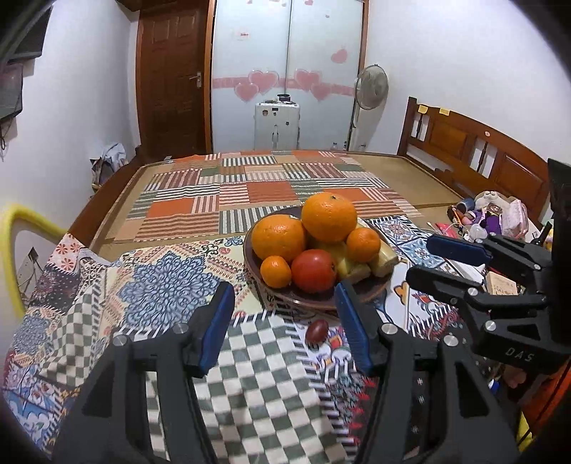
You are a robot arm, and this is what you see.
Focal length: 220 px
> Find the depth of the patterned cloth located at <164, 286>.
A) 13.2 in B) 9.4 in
B
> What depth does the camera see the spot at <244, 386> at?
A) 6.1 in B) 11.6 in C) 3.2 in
A
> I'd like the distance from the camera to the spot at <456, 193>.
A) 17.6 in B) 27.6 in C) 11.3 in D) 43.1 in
D
